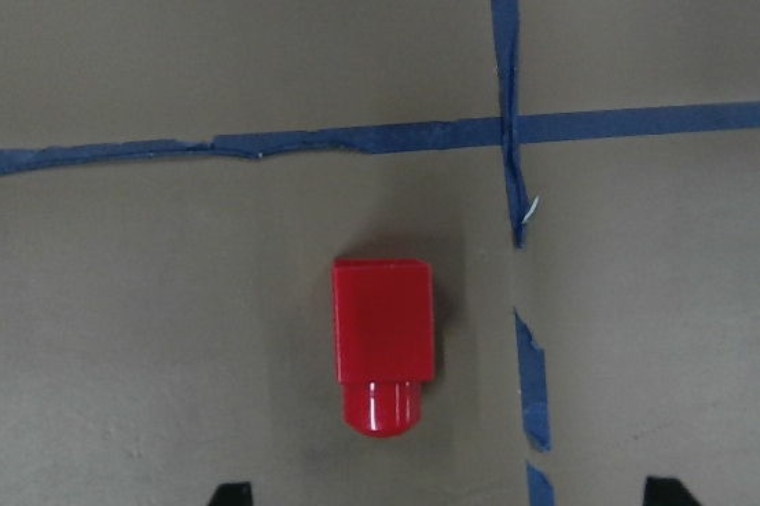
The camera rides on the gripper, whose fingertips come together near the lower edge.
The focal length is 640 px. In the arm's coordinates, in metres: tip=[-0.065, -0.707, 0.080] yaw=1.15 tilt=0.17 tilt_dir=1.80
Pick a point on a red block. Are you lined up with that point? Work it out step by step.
Red block: pixel (384, 299)
Spot straight below the gripper: (413, 438)
Gap right in the picture ≈ -0.009 m
Gap up in the picture ≈ 0.046 m
Picture right, in the arm's axes = (cos(yaw), sin(yaw)) = (cos(1.15), sin(1.15)) = (0.408, 0.913)
Picture up, in the arm's axes = (-sin(yaw), cos(yaw)) = (-0.913, 0.408)
Move = gap right × picture right + gap up × picture up = -0.009 × (0.408, 0.913) + 0.046 × (-0.913, 0.408) = (-0.046, 0.011) m
Goal = tip + move = (-0.065, -0.707) + (-0.046, 0.011) = (-0.111, -0.696) m
Distance to move = √((-0.046)² + 0.011²) = 0.047 m
Lined up (within 0.02 m)? 0.047 ≥ 0.02, so no
